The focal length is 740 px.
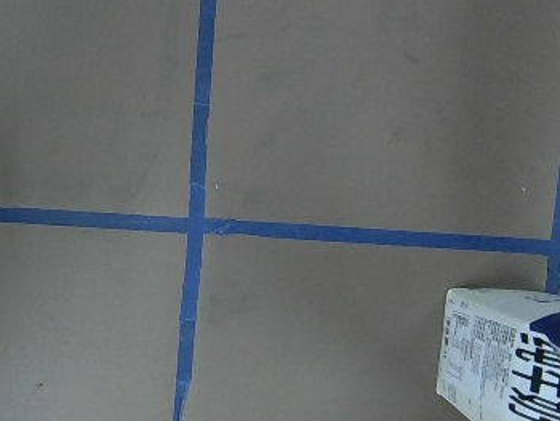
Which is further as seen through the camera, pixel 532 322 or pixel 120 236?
pixel 120 236

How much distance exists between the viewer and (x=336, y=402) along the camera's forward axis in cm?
49.4

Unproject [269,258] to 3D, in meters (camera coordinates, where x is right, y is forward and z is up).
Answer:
(-0.007, 0.481, -0.031)

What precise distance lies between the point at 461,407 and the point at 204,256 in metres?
0.183

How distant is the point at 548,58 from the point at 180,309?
284 millimetres

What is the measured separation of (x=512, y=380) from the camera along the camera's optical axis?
403 millimetres

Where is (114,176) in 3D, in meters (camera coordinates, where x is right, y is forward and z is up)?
(-0.104, 0.464, 0.021)

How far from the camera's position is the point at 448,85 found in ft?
1.606

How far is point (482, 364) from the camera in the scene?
436 millimetres

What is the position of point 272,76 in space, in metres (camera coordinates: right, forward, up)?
(-0.005, 0.473, 0.084)

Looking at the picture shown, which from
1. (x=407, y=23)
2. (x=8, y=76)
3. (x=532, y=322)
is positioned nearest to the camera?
(x=532, y=322)

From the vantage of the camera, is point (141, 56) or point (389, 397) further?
point (389, 397)

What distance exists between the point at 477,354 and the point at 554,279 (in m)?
0.099

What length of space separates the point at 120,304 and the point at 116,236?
4.5 centimetres

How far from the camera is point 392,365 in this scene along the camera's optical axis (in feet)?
1.634

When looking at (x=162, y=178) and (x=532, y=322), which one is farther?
(x=162, y=178)

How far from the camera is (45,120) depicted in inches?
17.93

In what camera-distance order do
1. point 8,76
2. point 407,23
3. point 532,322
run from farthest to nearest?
point 407,23 > point 8,76 > point 532,322

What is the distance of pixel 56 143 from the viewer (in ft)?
1.500

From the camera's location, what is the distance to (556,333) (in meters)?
0.377

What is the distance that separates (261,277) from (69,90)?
17.0cm

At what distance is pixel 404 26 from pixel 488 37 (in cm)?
5.5

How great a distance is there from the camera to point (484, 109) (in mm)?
494
